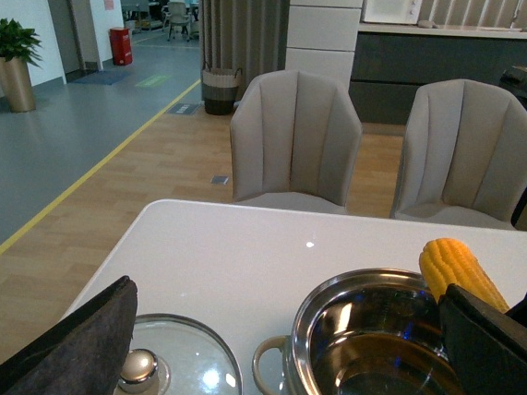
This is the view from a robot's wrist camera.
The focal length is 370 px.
| tool-frame up/down offset to the pot located at (365, 365) | Down by 30 cm. |
| the pot located at (365, 365) L/R of the gripper | Right. |
| the pot located at (365, 365) forward distance from tips along the gripper's axis | 21 cm. |
